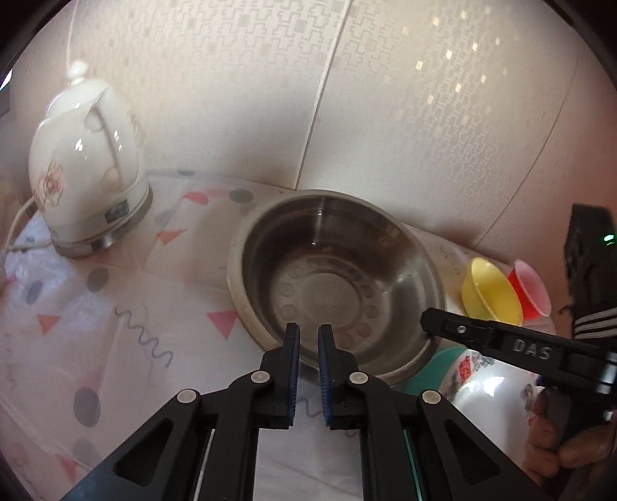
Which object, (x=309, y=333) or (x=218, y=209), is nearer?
(x=309, y=333)

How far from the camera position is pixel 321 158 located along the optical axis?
0.286 metres

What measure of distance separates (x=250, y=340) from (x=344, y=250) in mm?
114

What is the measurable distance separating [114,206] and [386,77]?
0.325 m

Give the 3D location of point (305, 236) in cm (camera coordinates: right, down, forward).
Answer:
(-0.1, -2.8, 20.4)

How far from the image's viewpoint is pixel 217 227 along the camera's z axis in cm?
23.6

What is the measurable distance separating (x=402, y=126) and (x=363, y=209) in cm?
15.5

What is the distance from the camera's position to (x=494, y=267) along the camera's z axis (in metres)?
0.267

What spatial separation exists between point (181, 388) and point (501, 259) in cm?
65.0

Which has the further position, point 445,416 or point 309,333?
point 309,333

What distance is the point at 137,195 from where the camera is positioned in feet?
0.657

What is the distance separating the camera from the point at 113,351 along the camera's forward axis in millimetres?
128

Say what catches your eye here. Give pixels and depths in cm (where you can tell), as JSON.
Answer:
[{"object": "bench", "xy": [115, 308], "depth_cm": 14.9}, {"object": "stainless steel bowl", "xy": [331, 278], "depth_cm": 21.3}, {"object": "white electric kettle", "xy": [85, 169]}]

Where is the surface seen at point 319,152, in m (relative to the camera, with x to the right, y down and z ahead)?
(0.015, -0.151, 0.280)

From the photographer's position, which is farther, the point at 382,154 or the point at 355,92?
the point at 382,154

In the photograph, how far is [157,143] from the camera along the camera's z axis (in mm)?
244

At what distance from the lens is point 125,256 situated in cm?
18.2

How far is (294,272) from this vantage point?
20.7 centimetres
